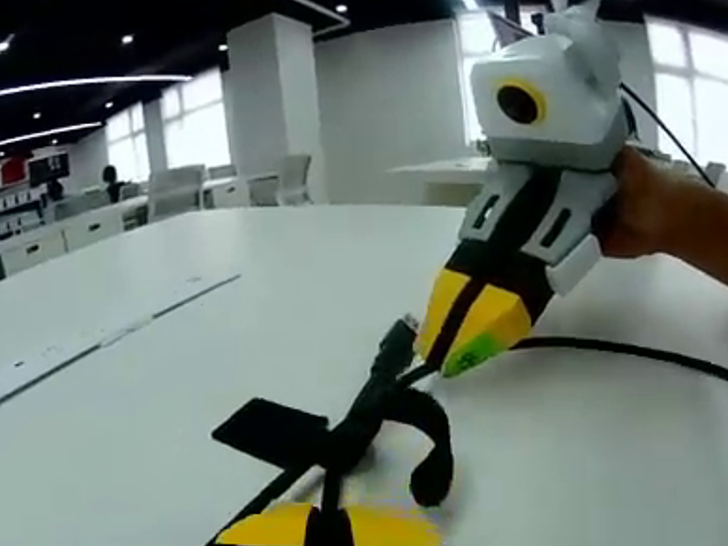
* **the spot at pixel (233, 334) vs the spot at pixel (282, 492) farther:** The spot at pixel (233, 334).
* **the spot at pixel (273, 14) vs the spot at pixel (149, 333) farther:** The spot at pixel (273, 14).
* **the spot at pixel (496, 212) vs the spot at pixel (449, 130) farther:** The spot at pixel (449, 130).
* **dist the spot at pixel (222, 137) to the spot at pixel (273, 14):** 2.066 m.
* **distance camera to the spot at pixel (222, 137):** 5.171 m.
* **Distance (the spot at pixel (149, 333), the spot at pixel (282, 492)):** 0.200 m.
